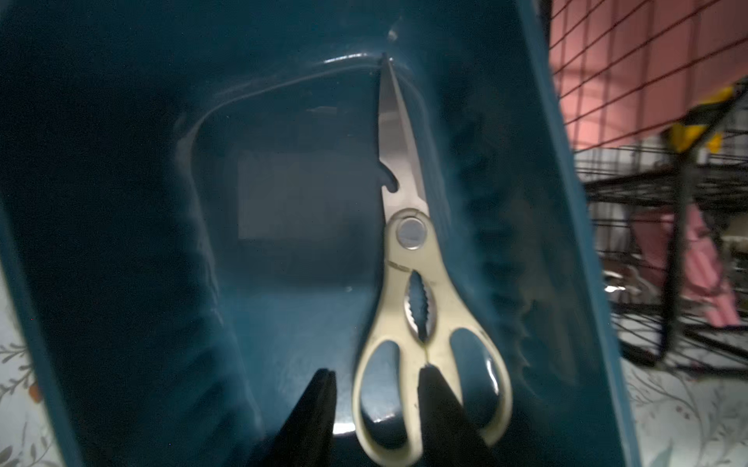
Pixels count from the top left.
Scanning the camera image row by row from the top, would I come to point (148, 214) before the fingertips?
Yes.

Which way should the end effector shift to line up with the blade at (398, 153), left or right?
Right.

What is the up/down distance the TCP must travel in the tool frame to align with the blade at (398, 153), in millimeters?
Up 62 mm.

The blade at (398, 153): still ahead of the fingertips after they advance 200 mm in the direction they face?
No.

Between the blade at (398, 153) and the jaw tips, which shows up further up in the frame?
The blade at (398, 153).

